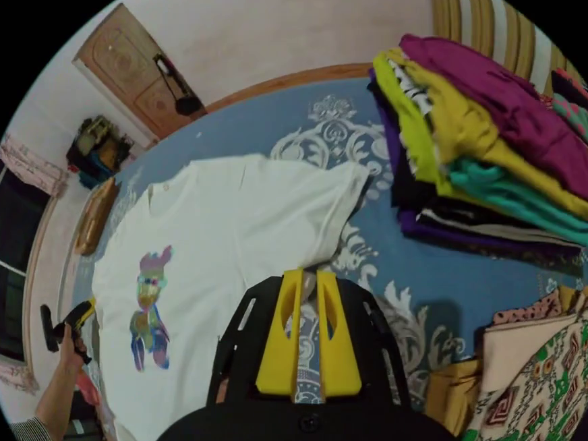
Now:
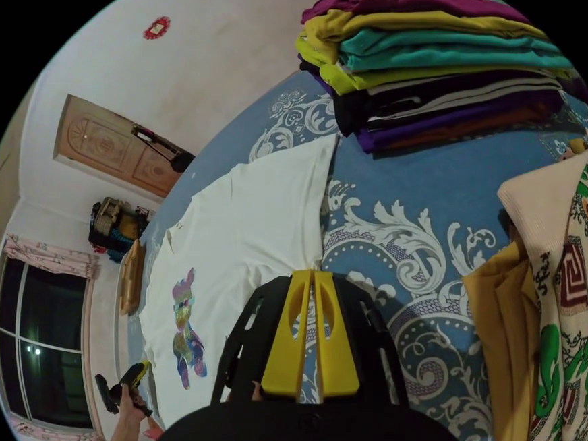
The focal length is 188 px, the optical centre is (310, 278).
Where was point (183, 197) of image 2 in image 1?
[179, 155]
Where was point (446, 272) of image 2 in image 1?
[421, 361]
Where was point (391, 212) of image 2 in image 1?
[399, 296]
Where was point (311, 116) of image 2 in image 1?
[355, 144]
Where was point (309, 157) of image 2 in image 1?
[341, 194]
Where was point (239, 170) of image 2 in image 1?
[257, 163]
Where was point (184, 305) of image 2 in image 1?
[151, 283]
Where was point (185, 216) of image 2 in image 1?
[176, 178]
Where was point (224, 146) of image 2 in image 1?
[246, 120]
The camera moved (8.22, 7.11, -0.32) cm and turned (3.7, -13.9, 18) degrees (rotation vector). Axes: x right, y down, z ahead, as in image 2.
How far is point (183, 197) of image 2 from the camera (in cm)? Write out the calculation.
Same point in image 1: (179, 155)
Lens distortion: too large to triangulate
Depth by eye ≈ 64.3 cm
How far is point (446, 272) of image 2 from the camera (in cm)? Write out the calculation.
Same point in image 1: (421, 361)
Lens distortion: too large to triangulate
Depth by eye ≈ 16.7 cm
